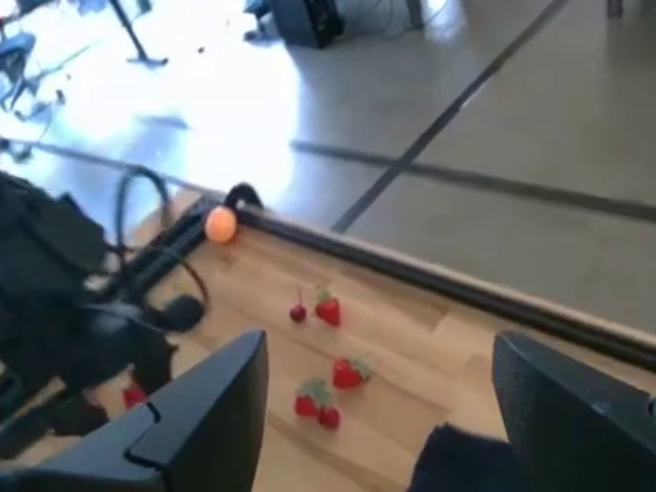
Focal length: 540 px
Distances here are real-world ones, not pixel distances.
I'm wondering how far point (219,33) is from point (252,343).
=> Roughly 5.19 m.
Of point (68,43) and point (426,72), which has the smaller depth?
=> Point (426,72).
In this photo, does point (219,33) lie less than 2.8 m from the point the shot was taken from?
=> No.
